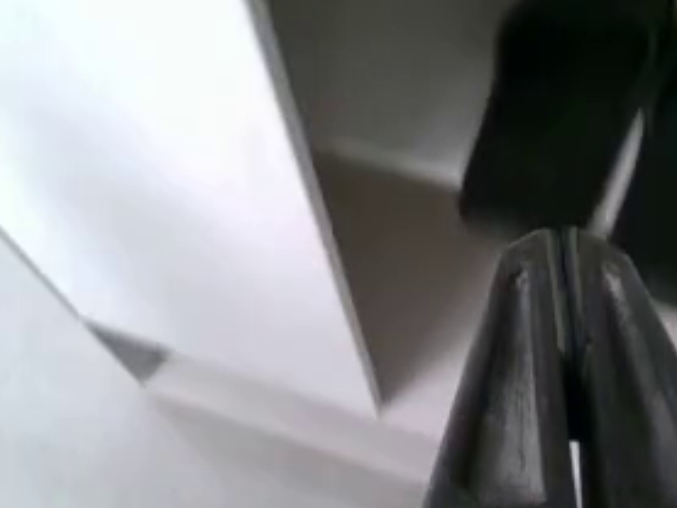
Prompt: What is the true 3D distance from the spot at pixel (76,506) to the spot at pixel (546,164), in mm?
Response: roughly 572 mm

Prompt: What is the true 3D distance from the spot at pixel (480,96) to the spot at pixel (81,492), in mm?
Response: roughly 546 mm

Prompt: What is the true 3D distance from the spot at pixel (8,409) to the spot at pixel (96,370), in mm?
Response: roughly 88 mm

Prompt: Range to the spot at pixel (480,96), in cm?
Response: 46.3 cm, roughly.

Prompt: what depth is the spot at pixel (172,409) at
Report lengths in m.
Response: About 0.816 m.

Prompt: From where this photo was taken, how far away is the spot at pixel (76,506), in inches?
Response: It's about 30.6 in away.

